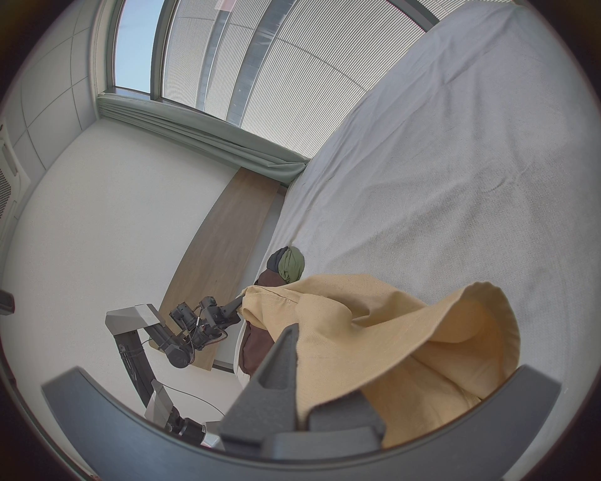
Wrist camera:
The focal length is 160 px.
more distant of the spot at [310, 256] / the spot at [412, 140] = the spot at [310, 256]
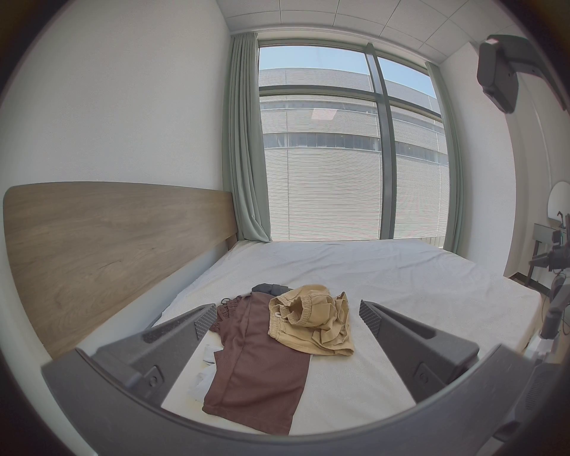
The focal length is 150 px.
more distant of the spot at [342, 248] / the spot at [186, 129] = the spot at [342, 248]
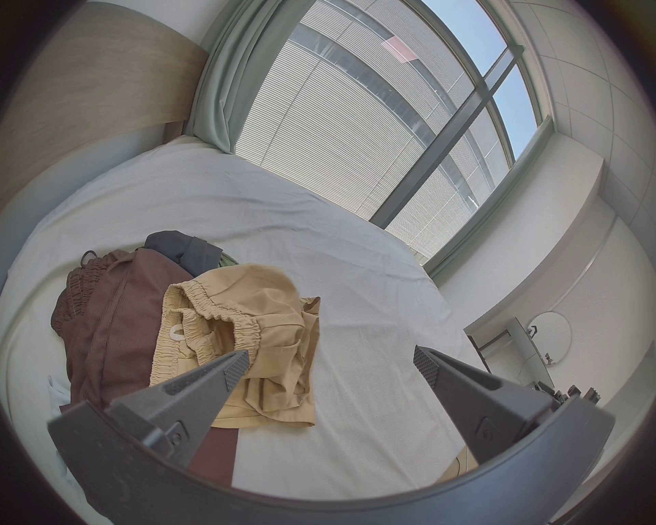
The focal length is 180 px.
more distant of the spot at [298, 103] / the spot at [479, 301] = the spot at [479, 301]
